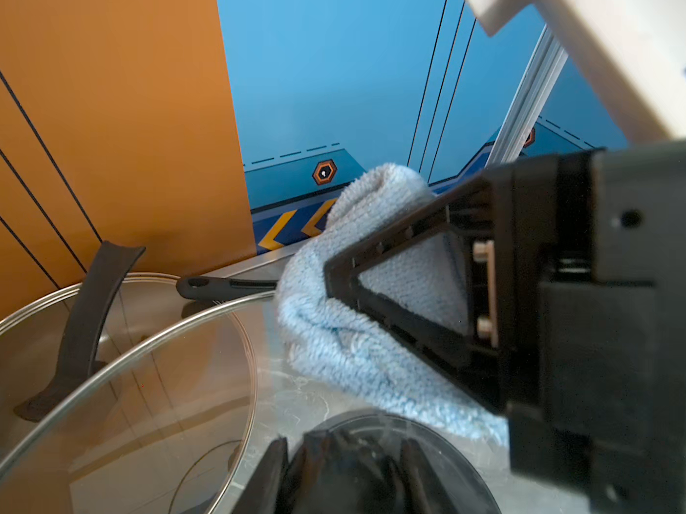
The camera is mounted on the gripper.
After a vertical flip (top swapped with bottom), which half of the image would the black pan handle located at (77, 365) be in, left or right?
Options: right | left
left
Would the black pan handle located at (77, 365) survive a crop that discards everything to the right of the gripper?
Options: no | yes
yes
